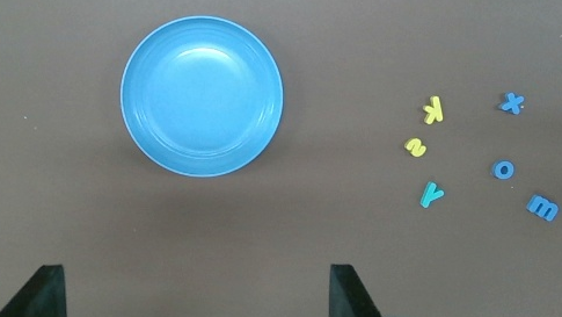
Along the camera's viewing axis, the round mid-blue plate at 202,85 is 56.3 cm out.
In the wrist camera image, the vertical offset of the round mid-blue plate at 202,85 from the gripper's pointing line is 5.1 cm up.
